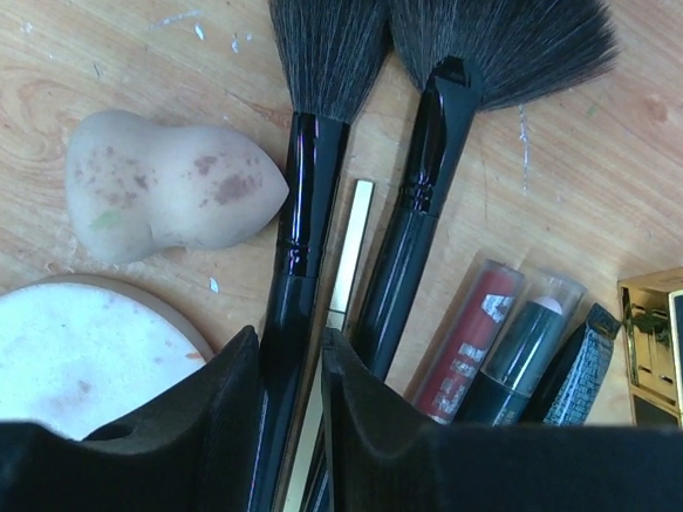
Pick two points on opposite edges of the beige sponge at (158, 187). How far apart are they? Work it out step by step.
Physical size ≈ 5.4 cm
Edge pixels: (65, 187), (287, 187)
Apparent size = 287 - 65 = 222 px
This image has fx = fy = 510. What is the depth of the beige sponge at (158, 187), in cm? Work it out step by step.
Depth = focal length · physical size / apparent size = 510 · 5.4 / 222 = 12.4 cm
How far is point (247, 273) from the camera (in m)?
0.156
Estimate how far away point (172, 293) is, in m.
0.155
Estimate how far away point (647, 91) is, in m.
0.154
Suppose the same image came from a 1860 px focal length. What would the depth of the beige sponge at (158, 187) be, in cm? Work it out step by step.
Depth = focal length · physical size / apparent size = 1860 · 5.4 / 222 = 45.2 cm
